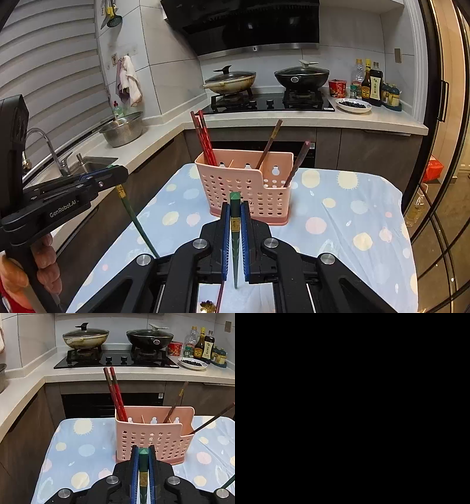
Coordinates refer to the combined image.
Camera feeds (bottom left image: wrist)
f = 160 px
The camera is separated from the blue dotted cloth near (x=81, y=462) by 391 millimeters.
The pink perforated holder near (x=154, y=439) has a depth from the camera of 324 millimeters.
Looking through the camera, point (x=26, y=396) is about 606 millimeters away.
